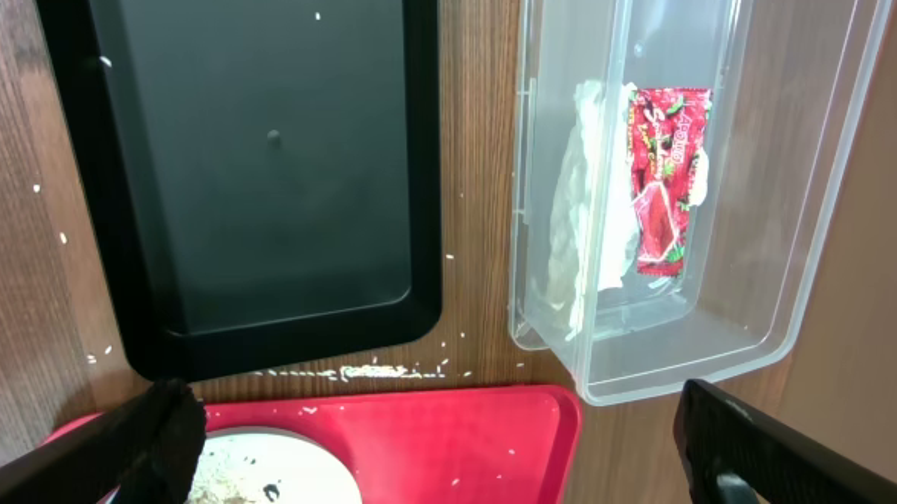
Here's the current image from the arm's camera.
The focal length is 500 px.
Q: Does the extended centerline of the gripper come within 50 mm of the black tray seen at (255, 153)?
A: no
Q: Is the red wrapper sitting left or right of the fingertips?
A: right
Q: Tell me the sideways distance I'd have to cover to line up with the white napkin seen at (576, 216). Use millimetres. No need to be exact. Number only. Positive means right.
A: +84
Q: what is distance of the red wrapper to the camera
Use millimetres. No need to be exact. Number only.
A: 344
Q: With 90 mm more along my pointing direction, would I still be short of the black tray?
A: yes
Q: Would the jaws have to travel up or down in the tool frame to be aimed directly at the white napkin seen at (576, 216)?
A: down
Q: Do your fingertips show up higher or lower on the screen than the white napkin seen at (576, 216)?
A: lower
